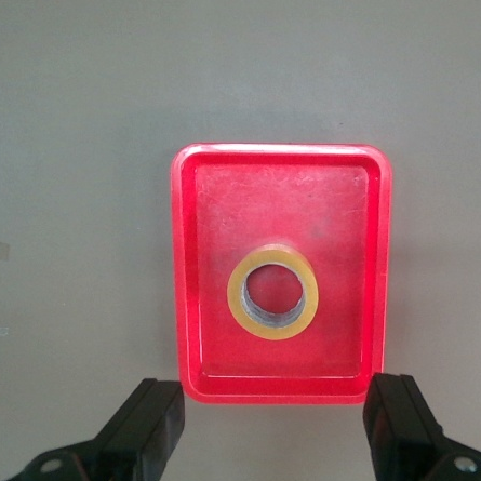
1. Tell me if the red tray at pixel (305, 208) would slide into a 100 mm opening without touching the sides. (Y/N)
N
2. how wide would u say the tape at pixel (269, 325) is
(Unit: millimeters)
Roughly 112 mm
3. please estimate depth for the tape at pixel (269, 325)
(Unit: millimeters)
Roughly 520 mm
